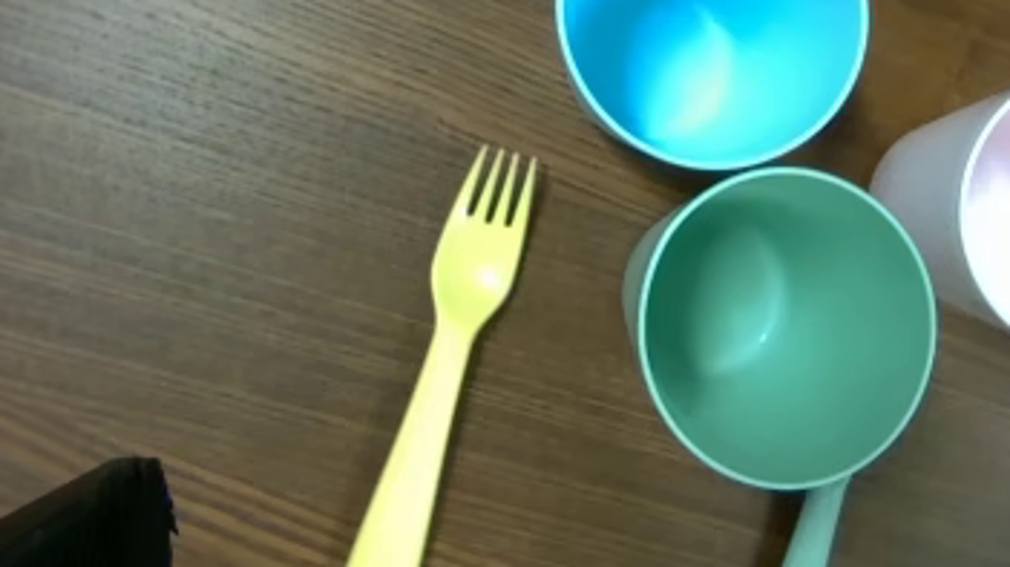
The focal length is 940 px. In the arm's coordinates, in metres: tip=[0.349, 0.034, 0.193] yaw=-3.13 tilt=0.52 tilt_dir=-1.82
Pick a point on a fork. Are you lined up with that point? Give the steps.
Fork: pixel (484, 231)
Where the gripper would land: (527, 306)
Offset right in the image ≈ -0.014 m
Offset up in the image ≈ 0.024 m
Image right, in the arm's axes = (cos(yaw), sin(yaw)) = (cos(-3.13), sin(-3.13)) = (-1.000, -0.012)
Image up, in the arm's axes = (-sin(yaw), cos(yaw)) = (0.012, -1.000)
Move = offset right × image right + offset up × image up = -0.014 × (-1.000, -0.012) + 0.024 × (0.012, -1.000) = (0.014, -0.024) m
New position = tip + move = (0.349, 0.034) + (0.014, -0.024) = (0.363, 0.010) m
Distance to move = √(0.014² + (-0.024)²) = 0.028 m
Lined up (within 0.02 m)? 0.028 ≥ 0.02, so no
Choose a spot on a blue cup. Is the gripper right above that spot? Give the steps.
Blue cup: pixel (715, 12)
Where the gripper would land: (527, 306)
Offset right in the image ≈ 0.060 m
Offset up in the image ≈ 0.095 m
Image right, in the arm's axes = (cos(yaw), sin(yaw)) = (cos(-3.13), sin(-3.13)) = (-1.000, -0.012)
Image up, in the arm's axes = (-sin(yaw), cos(yaw)) = (0.012, -1.000)
Move = offset right × image right + offset up × image up = 0.060 × (-1.000, -0.012) + 0.095 × (0.012, -1.000) = (-0.059, -0.096) m
New position = tip + move = (0.349, 0.034) + (-0.059, -0.096) = (0.290, -0.062) m
Distance to move = √((-0.059)² + (-0.096)²) = 0.113 m
Lined up (within 0.02 m)? 0.113 ≥ 0.02, so no
